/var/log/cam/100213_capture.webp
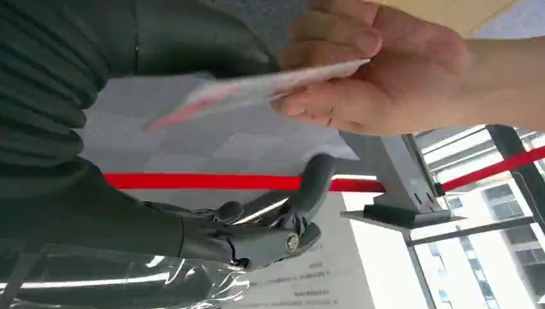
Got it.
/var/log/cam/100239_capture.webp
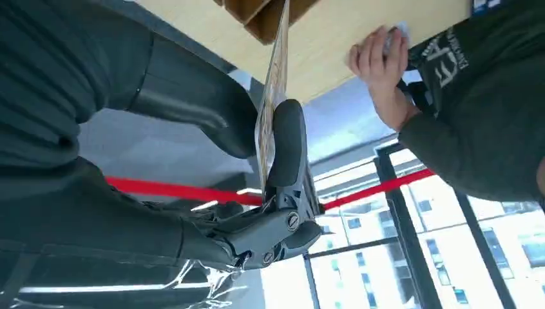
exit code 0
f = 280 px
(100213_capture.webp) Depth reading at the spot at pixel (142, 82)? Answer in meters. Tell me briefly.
1.57m, roughly.
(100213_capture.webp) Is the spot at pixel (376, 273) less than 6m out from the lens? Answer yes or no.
yes
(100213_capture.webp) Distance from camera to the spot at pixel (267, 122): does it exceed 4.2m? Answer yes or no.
no
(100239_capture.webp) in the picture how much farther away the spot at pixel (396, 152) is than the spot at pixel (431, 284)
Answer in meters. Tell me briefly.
Approximately 0.50m.
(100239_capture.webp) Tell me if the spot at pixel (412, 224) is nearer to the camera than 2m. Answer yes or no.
no
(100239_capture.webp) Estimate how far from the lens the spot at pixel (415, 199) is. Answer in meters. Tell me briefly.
Its depth is about 3.49m.
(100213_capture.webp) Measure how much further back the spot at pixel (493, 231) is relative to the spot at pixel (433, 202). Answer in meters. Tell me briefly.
Roughly 1.81m farther from the camera.
